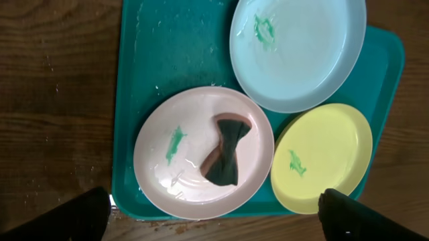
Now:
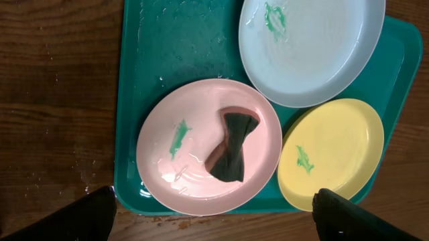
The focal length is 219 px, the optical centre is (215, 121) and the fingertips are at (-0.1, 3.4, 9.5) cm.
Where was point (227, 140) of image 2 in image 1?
[221, 145]
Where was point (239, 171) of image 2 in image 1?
[233, 175]
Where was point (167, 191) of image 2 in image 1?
[164, 196]
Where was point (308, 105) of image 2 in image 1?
[297, 110]
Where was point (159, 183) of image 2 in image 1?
[156, 188]
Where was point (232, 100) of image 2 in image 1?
[225, 107]
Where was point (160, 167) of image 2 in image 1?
[157, 172]
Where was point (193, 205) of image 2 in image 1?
[189, 210]
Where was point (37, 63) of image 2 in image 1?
[38, 75]
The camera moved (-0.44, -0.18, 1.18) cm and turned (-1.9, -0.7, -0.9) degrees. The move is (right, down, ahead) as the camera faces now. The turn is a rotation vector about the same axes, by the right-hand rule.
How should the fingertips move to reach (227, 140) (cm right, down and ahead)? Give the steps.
In image 1: (221, 145)
Lens distortion: small
Without the rotation = (221, 145) rotated by (1.9, 0.7, 0.9) degrees = (223, 138)
Shift in x = 223 − 227 = -4 px, too small to triangulate
Estimated depth ≈ 27.6 cm
Right of the camera = (x − centre x) × depth ÷ focal length = (227 − 215) × 27.6 ÷ 219 = 1.5 cm
Down from the camera = (y − centre y) × depth ÷ focal length = (140 − 121) × 27.6 ÷ 219 = 2.4 cm
Offset = (right, down, depth) − fingertips = (1.5, 2.4, 27.6) − (-0.1, 3.4, 9.5) = (1.6, -1.0, 18.1) cm
Between the fingers? no
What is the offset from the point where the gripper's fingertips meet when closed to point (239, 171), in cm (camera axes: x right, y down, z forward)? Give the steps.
In image 1: (233, 175)
Lens distortion: small
Without the rotation = (233, 175) rotated by (1.9, 0.7, 0.9) degrees = (235, 168)
Shift in x = 235 − 239 = -4 px, too small to triangulate
Estimated depth ≈ 28.2 cm
Right of the camera = (x − centre x) × depth ÷ focal length = (239 − 215) × 28.2 ÷ 219 = 3.1 cm
Down from the camera = (y − centre y) × depth ÷ focal length = (171 − 121) × 28.2 ÷ 219 = 6.4 cm
Offset = (right, down, depth) − fingertips = (3.1, 6.4, 28.2) − (-0.1, 3.4, 9.5) = (3.2, 3.0, 18.7) cm
Between the fingers? no
